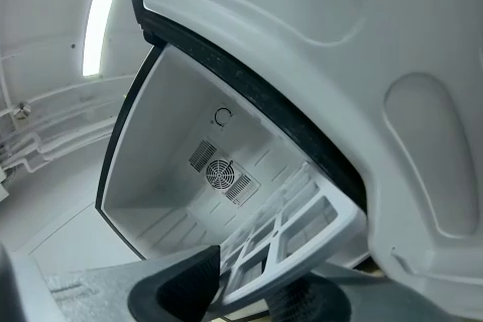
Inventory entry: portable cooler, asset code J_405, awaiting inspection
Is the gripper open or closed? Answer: Open
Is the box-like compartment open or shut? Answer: The compartment is open.
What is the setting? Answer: Indoors, under a ceiling light
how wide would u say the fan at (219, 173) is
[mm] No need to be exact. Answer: About 81 millimeters, judging by the image.
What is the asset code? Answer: J_405
